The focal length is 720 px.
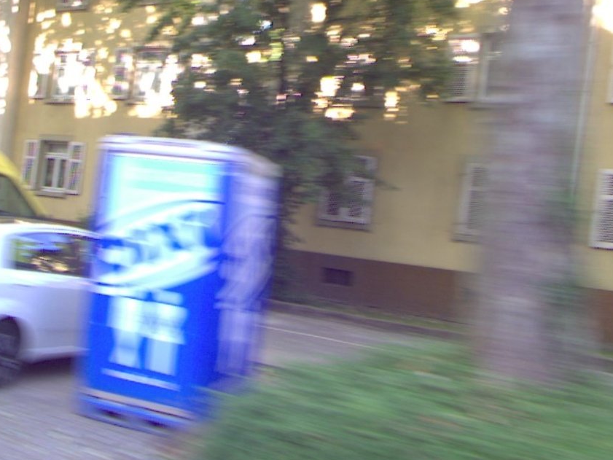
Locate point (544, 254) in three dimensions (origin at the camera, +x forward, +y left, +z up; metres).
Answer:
(5.06, -1.58, -0.16)

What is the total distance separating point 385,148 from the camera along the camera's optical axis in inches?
709

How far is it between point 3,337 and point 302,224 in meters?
12.9

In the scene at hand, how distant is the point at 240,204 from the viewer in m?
5.76

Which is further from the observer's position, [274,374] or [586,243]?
[274,374]

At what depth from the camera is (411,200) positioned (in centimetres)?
1763

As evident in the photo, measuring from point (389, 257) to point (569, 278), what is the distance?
1271 centimetres

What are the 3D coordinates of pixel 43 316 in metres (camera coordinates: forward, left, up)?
(6.53, 2.48, -0.78)

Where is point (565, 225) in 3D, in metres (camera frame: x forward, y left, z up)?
(5.07, -1.71, 0.02)

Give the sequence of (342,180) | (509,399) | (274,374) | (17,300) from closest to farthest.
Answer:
(509,399) < (17,300) < (274,374) < (342,180)

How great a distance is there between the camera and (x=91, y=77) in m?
22.0

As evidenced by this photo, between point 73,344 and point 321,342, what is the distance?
16.1 ft

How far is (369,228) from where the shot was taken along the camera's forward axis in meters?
18.0

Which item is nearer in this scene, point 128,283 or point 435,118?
point 128,283

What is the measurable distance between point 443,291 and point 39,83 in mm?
14582

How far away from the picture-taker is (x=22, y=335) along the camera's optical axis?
6.39m

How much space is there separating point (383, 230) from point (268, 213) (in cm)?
1158

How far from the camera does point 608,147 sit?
15990 mm

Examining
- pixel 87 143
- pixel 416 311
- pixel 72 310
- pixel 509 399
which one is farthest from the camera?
pixel 87 143

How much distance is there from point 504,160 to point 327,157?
1007cm

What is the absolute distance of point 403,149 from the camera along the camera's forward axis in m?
17.8

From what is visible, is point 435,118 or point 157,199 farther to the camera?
point 435,118

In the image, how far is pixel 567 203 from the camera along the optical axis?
16.7ft
